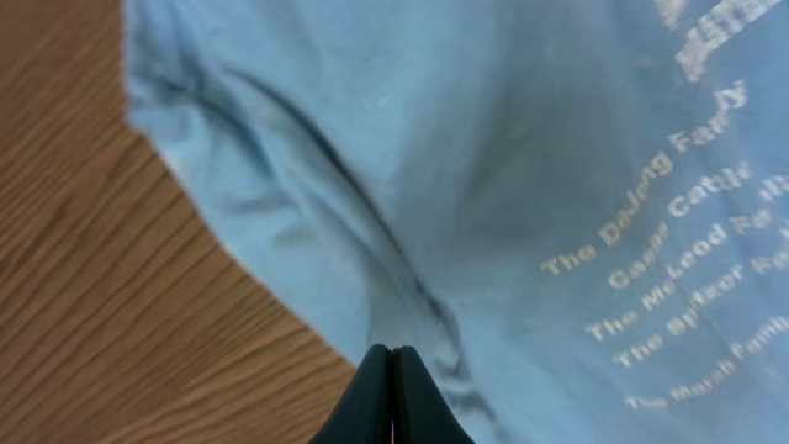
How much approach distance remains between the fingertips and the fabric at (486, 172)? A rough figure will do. 3 inches
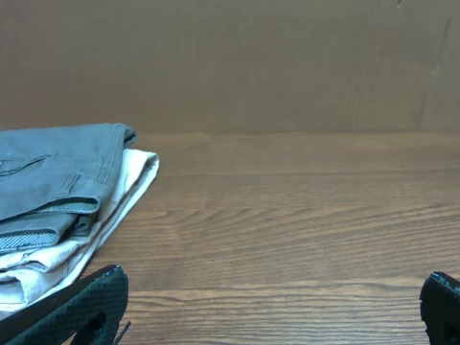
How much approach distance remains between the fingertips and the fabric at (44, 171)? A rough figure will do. 9 inches
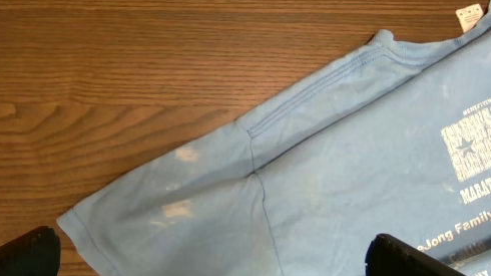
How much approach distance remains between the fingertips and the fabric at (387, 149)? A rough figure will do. 7 inches
